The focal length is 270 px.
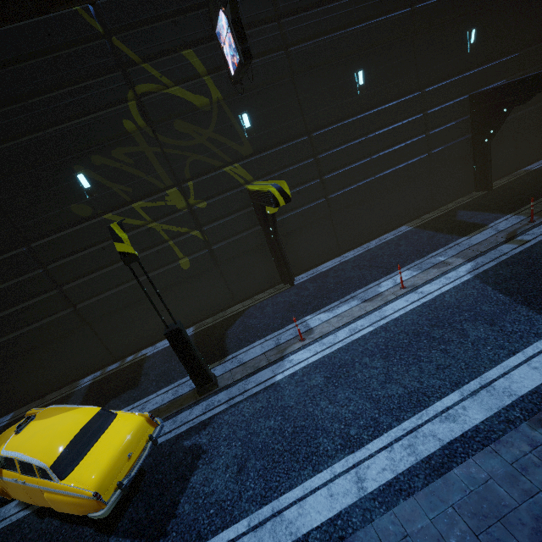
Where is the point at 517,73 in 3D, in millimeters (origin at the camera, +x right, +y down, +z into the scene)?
(12817, -10267, 14070)

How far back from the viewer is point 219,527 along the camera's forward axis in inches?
205

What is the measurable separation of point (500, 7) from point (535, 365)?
663 inches

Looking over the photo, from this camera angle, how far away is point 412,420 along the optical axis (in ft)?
18.6

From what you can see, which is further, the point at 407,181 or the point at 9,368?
the point at 407,181

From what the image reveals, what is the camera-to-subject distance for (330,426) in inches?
244

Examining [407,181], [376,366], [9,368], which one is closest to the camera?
[376,366]

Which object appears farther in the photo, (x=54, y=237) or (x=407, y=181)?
(x=407, y=181)

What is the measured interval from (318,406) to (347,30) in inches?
550

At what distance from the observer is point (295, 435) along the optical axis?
6289 millimetres

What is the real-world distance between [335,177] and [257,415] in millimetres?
10442

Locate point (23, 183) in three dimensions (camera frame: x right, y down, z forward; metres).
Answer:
(-8.81, -3.12, 9.64)

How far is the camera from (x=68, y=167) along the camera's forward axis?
32.4 ft

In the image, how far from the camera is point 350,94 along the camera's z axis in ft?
39.3

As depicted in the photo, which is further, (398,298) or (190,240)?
(190,240)

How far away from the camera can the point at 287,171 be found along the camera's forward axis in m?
12.0

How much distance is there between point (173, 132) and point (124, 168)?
2.35 metres

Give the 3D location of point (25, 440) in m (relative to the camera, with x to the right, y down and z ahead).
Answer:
(-5.51, 3.81, 6.09)

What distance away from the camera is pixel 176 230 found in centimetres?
1137

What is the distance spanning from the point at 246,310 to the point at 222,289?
159cm

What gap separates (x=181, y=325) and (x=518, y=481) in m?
7.66

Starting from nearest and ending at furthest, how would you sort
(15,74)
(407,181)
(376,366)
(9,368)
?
1. (376,366)
2. (15,74)
3. (9,368)
4. (407,181)

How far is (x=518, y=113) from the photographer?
48.4ft
